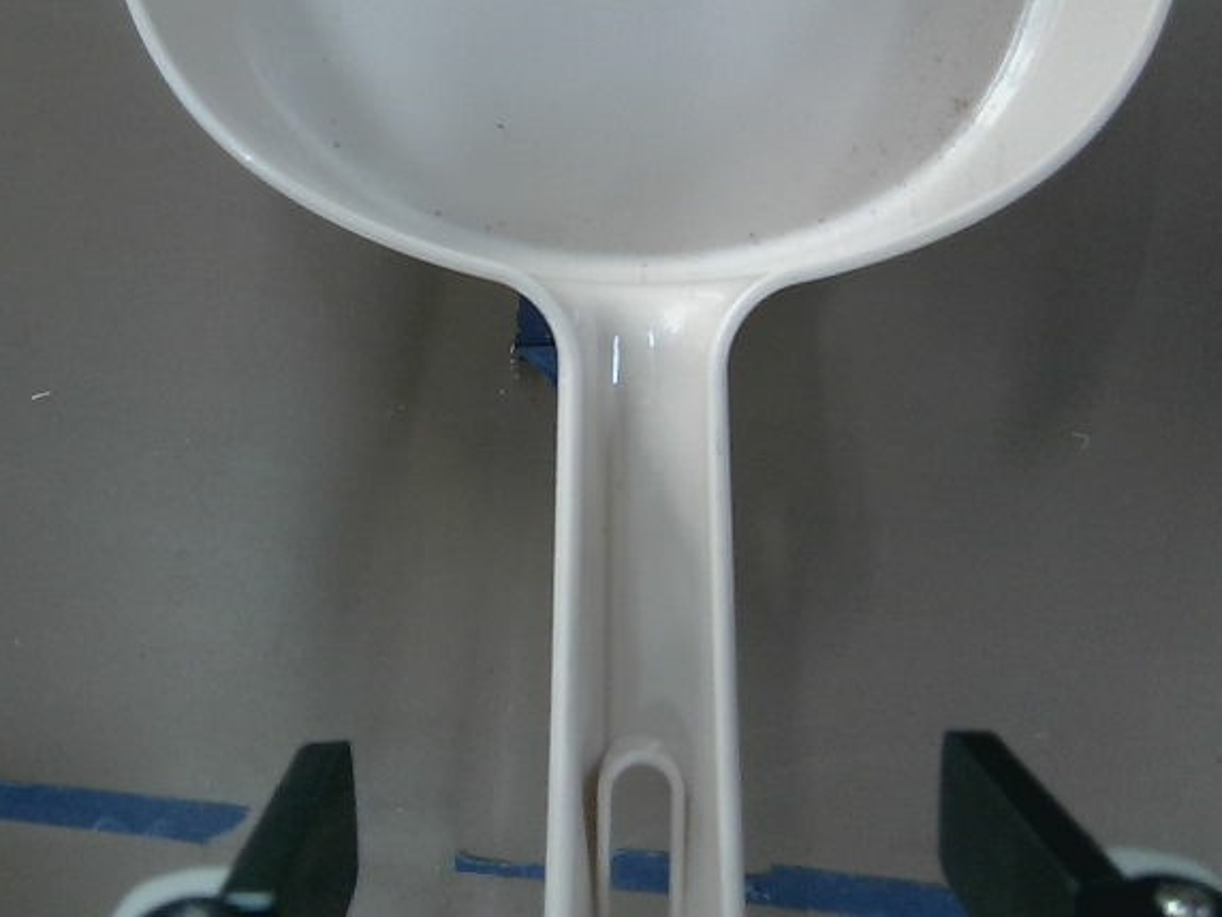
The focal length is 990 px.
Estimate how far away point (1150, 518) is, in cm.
23.2
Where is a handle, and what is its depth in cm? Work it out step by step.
Pixel: (644, 693)
Edges: (554, 600), (731, 600)
Size in pixels = 731 - 554 = 177 px
Real size: about 3.1 cm
Depth = focal length * real size / size in pixels = 990 * 3.1 / 177 = 17.3 cm
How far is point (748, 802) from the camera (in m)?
0.233
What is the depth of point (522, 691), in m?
0.235
